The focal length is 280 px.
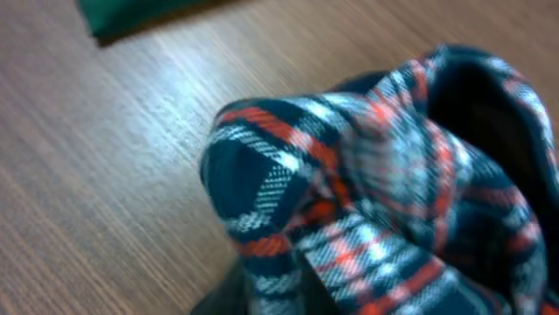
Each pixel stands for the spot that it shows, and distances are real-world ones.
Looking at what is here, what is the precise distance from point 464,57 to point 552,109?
0.364ft

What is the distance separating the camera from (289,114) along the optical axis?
7.5 centimetres

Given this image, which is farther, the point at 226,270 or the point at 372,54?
the point at 372,54

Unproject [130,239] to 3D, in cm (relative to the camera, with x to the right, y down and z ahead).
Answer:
(-6.8, 3.8, 13.1)

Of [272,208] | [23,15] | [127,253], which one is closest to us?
[272,208]

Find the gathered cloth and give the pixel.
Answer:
(376, 192)

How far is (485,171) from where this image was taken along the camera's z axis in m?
0.09

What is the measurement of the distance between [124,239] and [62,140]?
5.9 cm

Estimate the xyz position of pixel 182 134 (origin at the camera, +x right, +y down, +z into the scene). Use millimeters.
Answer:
(-49, -12, 148)

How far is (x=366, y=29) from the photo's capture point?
0.603 ft

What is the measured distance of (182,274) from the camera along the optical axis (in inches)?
5.11

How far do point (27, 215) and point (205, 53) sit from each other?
0.389 feet

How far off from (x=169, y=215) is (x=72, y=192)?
1.86 inches

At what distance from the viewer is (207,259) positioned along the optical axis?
13.3 cm

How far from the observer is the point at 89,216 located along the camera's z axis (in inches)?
5.18

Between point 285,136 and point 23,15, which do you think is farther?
point 23,15

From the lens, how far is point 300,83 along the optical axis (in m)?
0.17

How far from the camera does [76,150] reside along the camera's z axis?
0.14 meters
